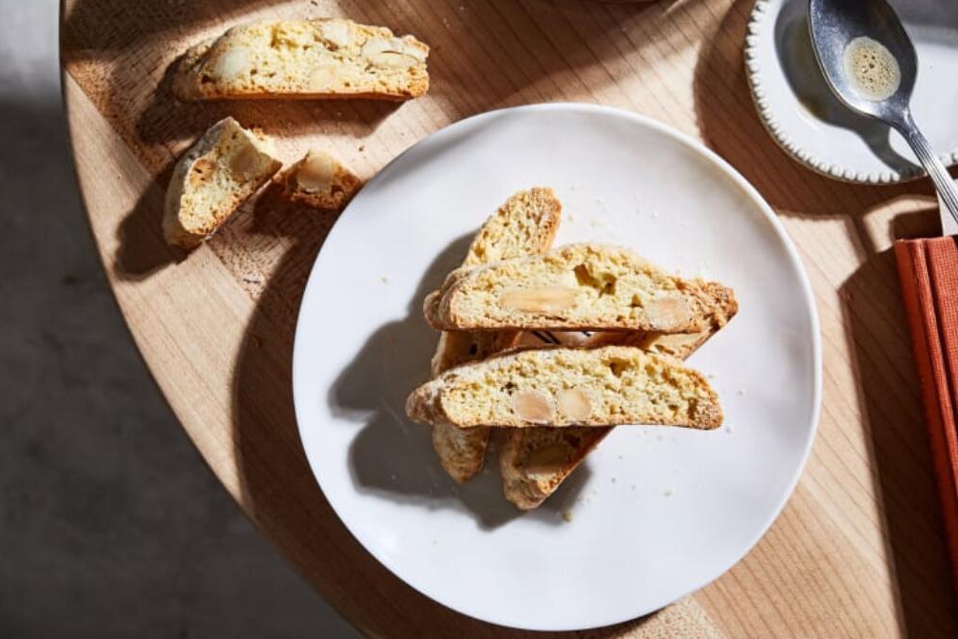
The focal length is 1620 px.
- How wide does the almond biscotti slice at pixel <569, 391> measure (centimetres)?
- The span of the almond biscotti slice at pixel <569, 391> from edge to edge is 2.4 centimetres.
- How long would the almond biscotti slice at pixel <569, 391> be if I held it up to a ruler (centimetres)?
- The estimate for the length of the almond biscotti slice at pixel <569, 391> is 9.7 centimetres.
